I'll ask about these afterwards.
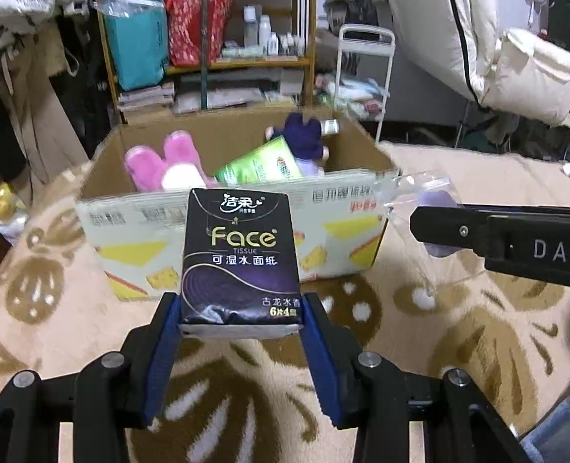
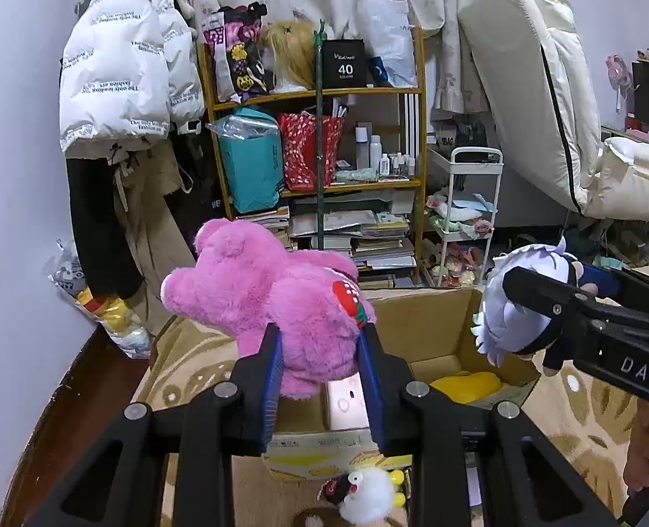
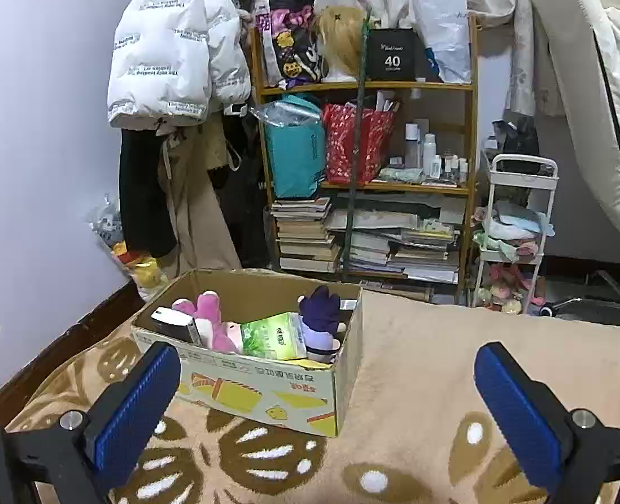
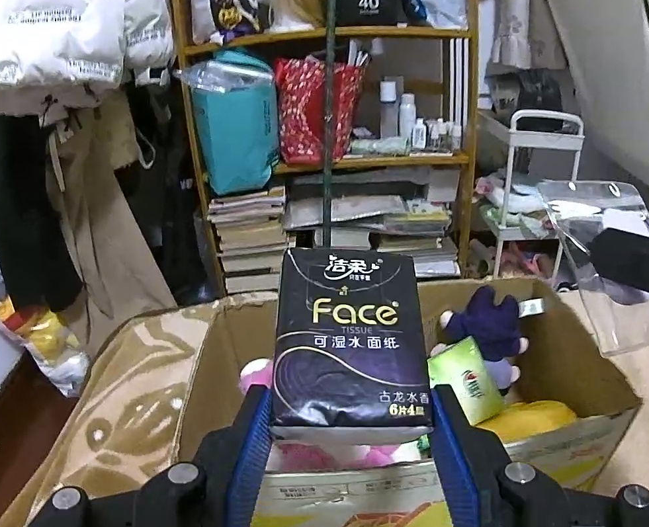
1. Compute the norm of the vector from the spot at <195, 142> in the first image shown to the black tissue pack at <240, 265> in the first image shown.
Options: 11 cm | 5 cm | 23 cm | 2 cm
23 cm
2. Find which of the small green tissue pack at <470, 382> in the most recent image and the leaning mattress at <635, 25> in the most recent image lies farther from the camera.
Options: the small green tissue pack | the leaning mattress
the leaning mattress
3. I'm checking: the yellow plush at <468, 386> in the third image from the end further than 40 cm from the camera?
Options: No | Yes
No
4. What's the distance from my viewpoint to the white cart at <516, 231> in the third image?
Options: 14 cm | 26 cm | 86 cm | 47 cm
86 cm
